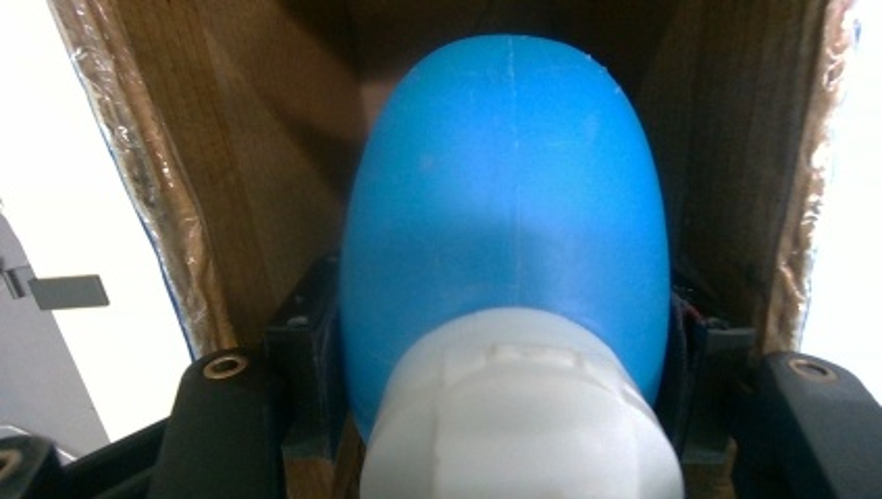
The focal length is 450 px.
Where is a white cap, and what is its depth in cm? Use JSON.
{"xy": [516, 418], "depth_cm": 5.2}
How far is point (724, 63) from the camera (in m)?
0.080
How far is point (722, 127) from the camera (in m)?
0.068
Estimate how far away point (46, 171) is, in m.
0.251
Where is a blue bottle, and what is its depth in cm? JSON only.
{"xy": [506, 217], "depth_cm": 6.7}
